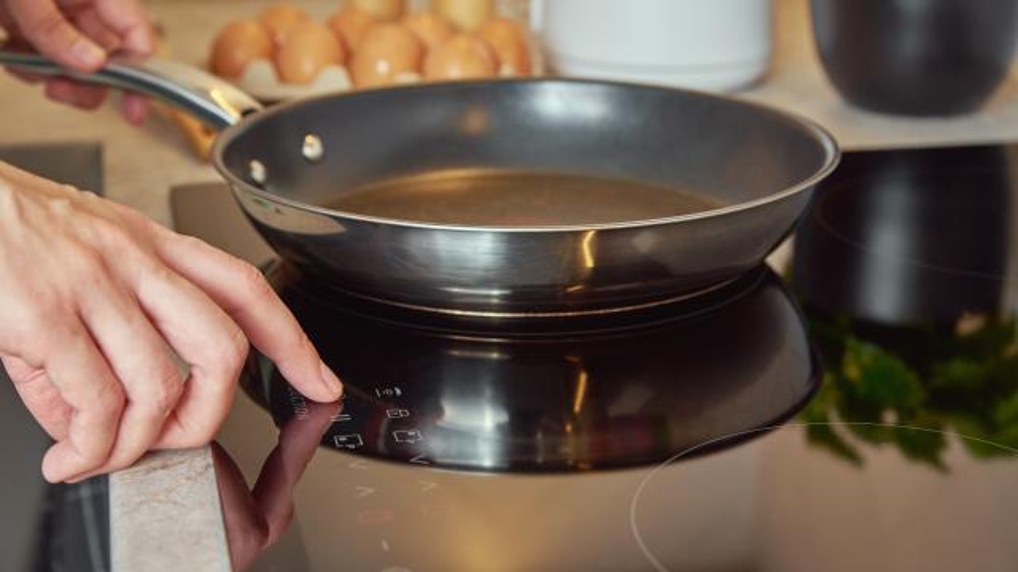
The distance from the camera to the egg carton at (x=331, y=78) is 1.63 metres.
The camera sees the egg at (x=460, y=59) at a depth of 1.61 metres.
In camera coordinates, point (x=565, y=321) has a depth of 1.22 metres.
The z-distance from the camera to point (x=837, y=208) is 1.43 metres.
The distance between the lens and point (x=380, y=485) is 1.06 metres.
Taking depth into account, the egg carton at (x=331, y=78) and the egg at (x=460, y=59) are 0.09 metres apart.
